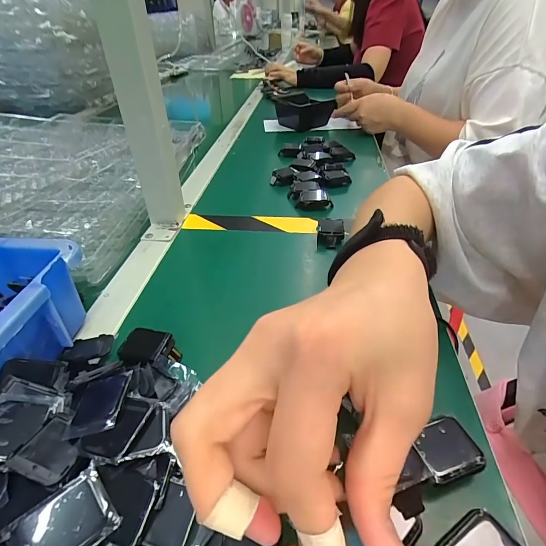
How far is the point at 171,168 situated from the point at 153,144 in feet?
0.122

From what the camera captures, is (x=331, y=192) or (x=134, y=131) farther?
(x=331, y=192)

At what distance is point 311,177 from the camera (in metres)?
0.545

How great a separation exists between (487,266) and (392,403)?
9.22 inches

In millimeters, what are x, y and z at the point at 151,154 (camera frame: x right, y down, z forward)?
(-145, -141, 409)

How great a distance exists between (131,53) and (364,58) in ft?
3.487

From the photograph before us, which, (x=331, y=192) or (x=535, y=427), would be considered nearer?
(x=535, y=427)

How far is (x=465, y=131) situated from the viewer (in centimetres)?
59.7

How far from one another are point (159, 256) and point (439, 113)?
613 mm

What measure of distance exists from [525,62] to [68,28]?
41.22 inches

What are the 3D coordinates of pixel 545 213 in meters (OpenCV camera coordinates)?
(0.183, -0.040, 0.231)

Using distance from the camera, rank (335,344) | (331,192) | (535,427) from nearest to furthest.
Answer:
(335,344) → (535,427) → (331,192)

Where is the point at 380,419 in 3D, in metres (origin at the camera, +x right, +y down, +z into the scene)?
(0.039, 0.053, 0.126)

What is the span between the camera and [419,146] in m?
0.772

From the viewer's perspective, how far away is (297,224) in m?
0.463

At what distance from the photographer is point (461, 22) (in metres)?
0.620

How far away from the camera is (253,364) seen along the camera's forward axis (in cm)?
12.0

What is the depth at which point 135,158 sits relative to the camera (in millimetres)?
414

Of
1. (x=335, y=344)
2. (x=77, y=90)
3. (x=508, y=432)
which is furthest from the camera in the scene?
(x=77, y=90)

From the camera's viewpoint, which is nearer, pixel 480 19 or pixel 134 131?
pixel 134 131

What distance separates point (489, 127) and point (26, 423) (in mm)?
713

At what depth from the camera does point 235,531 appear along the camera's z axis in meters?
0.111

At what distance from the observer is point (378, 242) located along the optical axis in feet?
0.650
